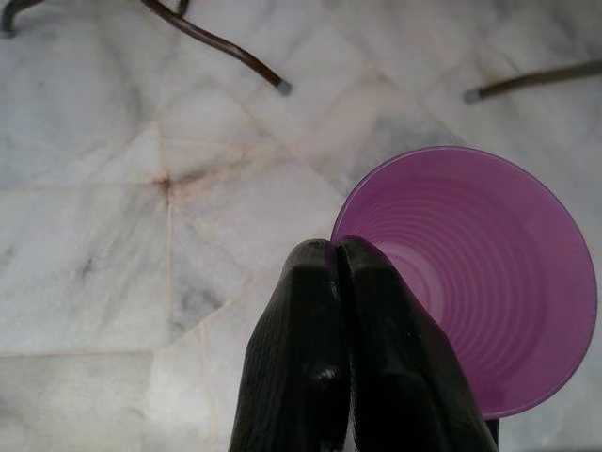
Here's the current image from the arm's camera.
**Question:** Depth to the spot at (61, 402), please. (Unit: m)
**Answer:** The spot at (61, 402) sits about 0.674m away.

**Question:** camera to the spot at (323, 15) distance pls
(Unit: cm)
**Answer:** Its depth is about 86.0cm.

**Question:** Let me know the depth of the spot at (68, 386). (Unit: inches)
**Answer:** The camera is 26.8in from the spot at (68, 386).

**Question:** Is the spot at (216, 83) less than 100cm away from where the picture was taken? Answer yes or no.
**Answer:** yes

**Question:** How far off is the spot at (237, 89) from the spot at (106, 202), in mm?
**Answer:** My estimate is 359mm.

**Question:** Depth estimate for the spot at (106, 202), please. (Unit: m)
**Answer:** Maybe 0.771m.

